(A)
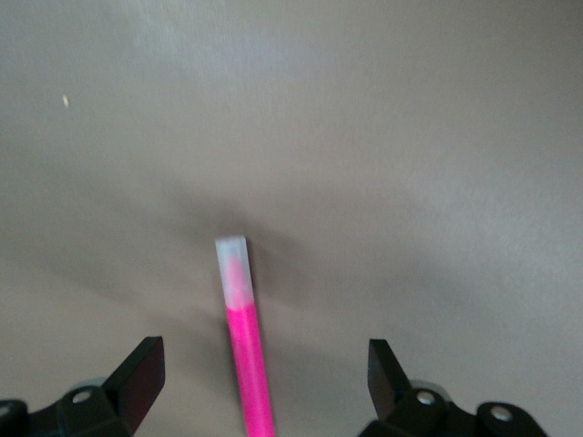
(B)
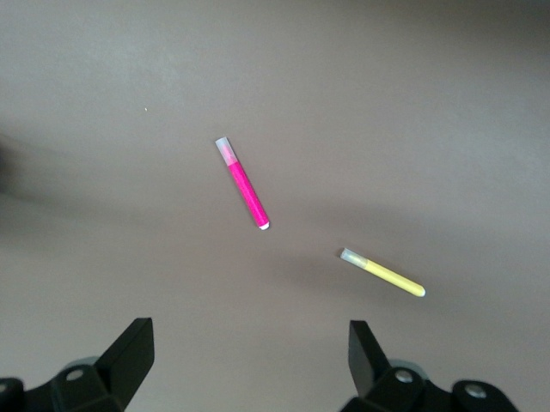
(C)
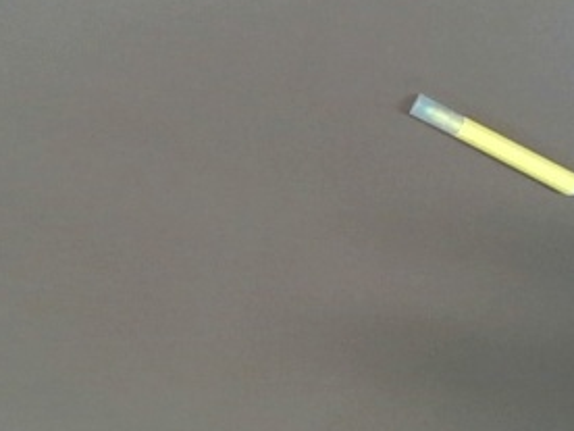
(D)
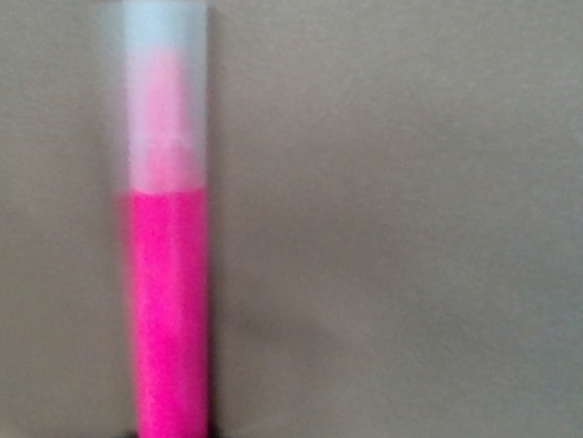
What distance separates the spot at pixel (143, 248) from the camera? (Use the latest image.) 12.7 cm
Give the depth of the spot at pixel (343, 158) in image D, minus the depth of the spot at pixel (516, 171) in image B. -31.3 cm
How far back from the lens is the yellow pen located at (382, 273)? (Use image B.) 46.4 cm
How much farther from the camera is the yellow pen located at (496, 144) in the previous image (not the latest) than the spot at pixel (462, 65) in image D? 43.8 cm
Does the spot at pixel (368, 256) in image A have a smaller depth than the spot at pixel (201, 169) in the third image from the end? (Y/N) Y
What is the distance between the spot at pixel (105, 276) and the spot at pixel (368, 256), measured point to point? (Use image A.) 13.9 cm
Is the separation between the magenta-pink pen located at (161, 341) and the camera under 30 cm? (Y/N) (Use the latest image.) Y
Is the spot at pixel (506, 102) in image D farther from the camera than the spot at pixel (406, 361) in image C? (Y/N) N
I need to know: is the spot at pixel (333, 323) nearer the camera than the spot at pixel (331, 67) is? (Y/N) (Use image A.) N
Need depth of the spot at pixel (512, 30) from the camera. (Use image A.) 16.2 cm
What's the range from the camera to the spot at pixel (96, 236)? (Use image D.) 13.9 cm
